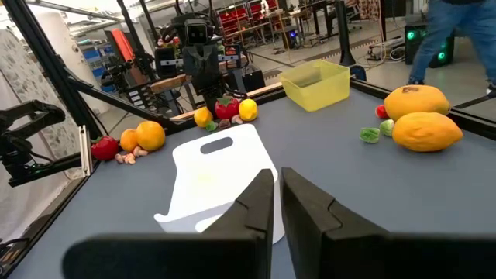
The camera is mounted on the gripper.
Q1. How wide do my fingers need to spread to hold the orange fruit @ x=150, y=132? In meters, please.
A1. Somewhere near 0.066 m.

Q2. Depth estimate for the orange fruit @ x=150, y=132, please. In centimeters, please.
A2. About 62.2 cm.

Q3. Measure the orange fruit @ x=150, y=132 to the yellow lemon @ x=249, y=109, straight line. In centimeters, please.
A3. Best guess: 25.0 cm.

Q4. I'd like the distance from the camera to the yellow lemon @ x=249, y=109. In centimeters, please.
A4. Around 60.9 cm.

